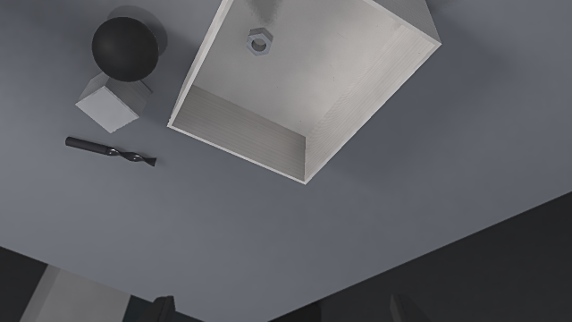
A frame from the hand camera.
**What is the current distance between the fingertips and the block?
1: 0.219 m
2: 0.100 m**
1

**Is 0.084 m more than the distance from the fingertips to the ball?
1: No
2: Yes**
1

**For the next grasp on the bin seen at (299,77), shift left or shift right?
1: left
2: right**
2

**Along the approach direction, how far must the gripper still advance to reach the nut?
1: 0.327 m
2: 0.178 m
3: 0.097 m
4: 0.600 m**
2

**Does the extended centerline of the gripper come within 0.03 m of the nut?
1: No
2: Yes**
1

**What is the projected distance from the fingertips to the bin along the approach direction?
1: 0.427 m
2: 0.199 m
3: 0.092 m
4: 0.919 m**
2

